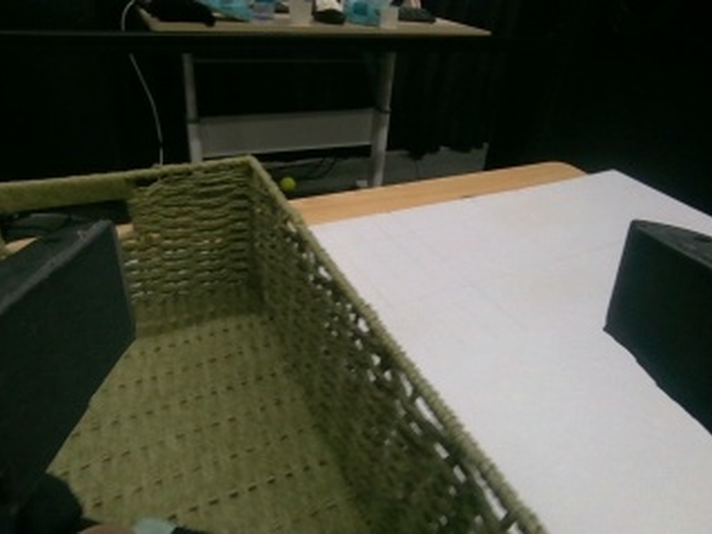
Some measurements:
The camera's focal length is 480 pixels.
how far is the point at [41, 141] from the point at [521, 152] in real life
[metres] It's about 1.540 m.
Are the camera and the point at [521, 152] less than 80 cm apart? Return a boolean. False
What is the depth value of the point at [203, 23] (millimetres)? Somewhere near 1172 mm.
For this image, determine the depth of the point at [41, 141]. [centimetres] That's 152.3 cm.
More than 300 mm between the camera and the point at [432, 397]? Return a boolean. False
